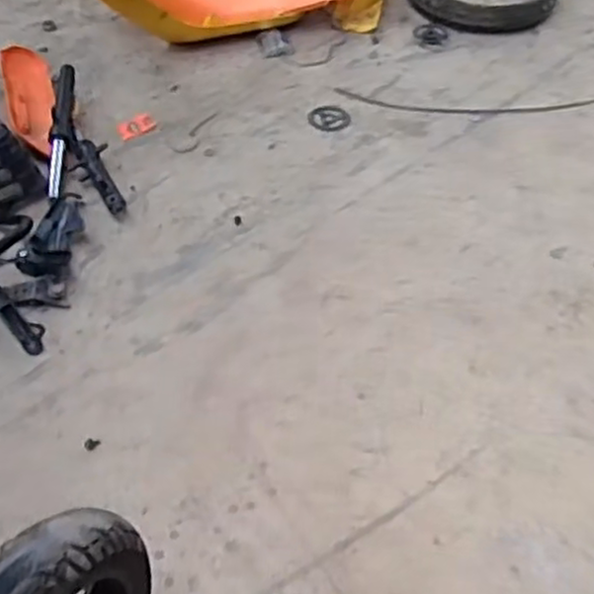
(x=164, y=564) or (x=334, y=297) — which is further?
(x=334, y=297)

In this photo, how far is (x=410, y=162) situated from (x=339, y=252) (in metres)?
0.288

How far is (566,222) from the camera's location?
1.329m

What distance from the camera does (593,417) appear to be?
1.075 metres

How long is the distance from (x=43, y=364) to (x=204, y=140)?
1.959ft

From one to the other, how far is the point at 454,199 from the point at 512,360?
349 millimetres

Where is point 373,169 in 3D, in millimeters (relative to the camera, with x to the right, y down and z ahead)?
(142, -239, 1378)

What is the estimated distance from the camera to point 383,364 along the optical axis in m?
1.119

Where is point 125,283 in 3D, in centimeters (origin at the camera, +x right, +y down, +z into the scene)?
(-29.1, -2.4, 123.8)

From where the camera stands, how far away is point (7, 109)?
58.65 inches

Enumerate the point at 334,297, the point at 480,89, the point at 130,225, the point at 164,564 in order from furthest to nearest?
the point at 480,89
the point at 130,225
the point at 334,297
the point at 164,564

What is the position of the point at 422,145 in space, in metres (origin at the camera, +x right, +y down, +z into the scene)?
(0.246, -0.297, 1.449)

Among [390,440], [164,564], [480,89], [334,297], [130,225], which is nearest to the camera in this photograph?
[164,564]

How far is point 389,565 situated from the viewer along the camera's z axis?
925mm

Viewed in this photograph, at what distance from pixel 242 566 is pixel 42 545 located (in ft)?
1.438

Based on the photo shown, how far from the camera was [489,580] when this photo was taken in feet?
3.008

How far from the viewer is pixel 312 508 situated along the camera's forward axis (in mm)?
957

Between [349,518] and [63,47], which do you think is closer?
[349,518]

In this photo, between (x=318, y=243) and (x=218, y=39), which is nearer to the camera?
(x=318, y=243)

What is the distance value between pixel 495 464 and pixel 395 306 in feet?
0.950

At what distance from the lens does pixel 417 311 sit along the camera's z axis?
3.896ft

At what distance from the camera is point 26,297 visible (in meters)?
1.156

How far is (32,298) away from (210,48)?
0.860 meters
